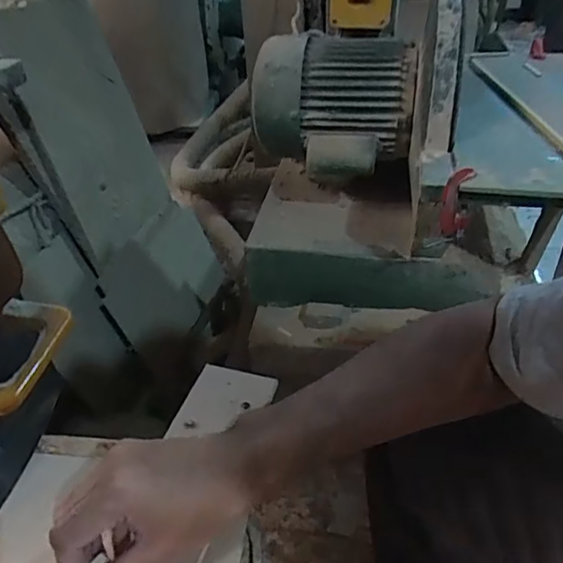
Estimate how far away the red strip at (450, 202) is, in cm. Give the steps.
Edge pixels: (462, 167), (447, 238)
True size ≈ 8.1 cm
Apparent size = √((462 − 447)² + (238 − 167)²) = 73 px
Focal length ≈ 530 px
Depth = focal length × true size ÷ apparent size = 530 × 8.1 ÷ 73 = 58.8 cm
